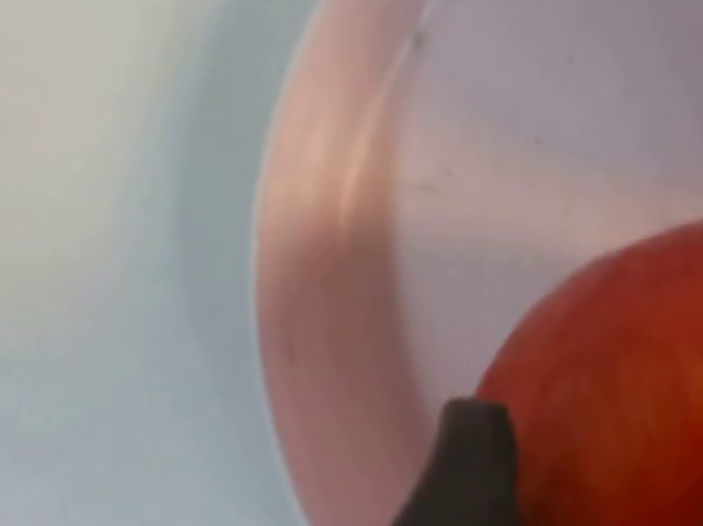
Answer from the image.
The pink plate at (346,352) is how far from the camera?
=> 18.7 centimetres.
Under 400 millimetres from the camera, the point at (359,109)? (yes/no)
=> Yes.
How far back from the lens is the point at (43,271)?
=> 20.7 centimetres.
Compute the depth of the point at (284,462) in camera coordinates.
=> 17.7 centimetres.
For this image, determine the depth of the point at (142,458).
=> 20.2 centimetres.
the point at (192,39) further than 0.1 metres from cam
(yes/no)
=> Yes.
